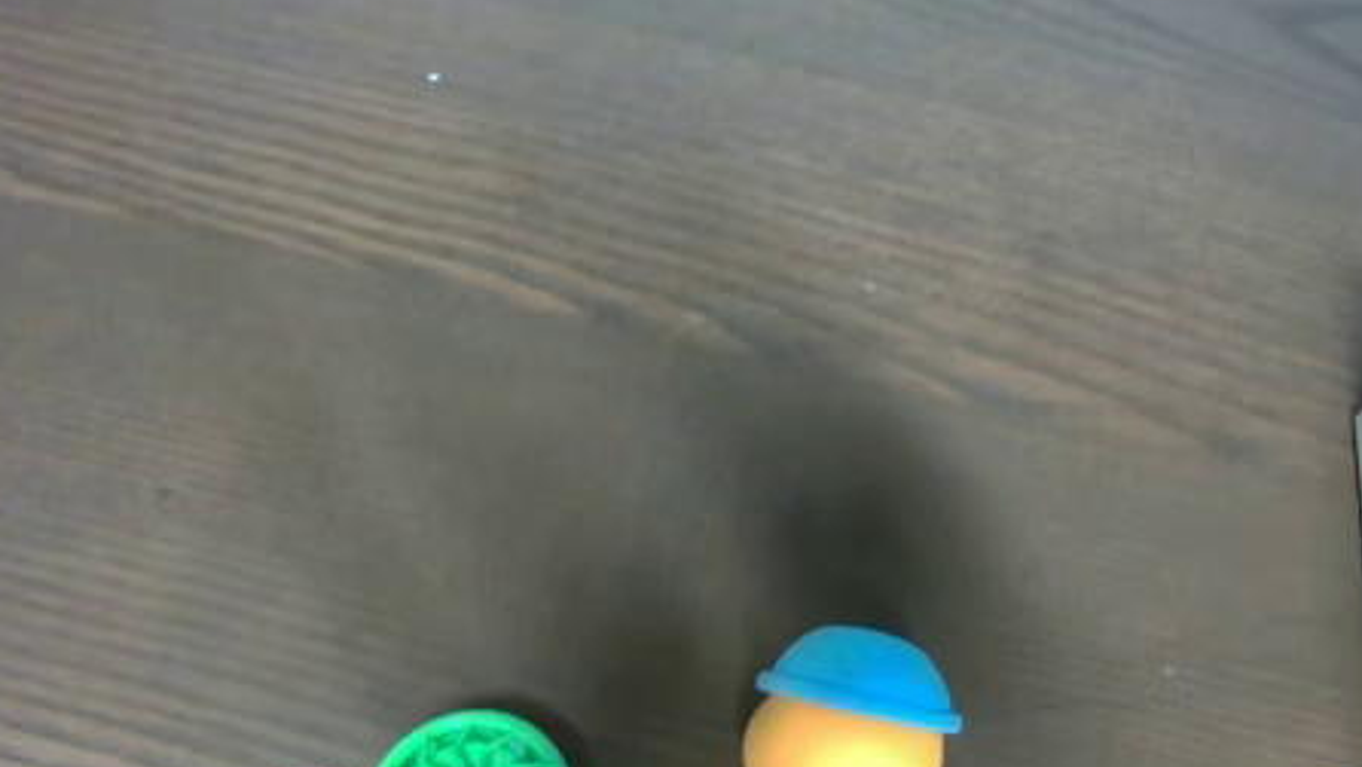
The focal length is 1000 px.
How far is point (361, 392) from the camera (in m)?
0.318
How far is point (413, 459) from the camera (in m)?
0.310
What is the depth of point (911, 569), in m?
0.314
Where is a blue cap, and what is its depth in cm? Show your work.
Location: (853, 670)
Endpoints: (786, 653), (946, 691)
Size in pixels = sqrt((946 - 786)^2 + (691 - 653)^2) = 164 px
Actual size: about 4.3 cm
Distance from the camera = focal length * actual size / size in pixels = 1000 * 4.3 / 164 = 26.2 cm
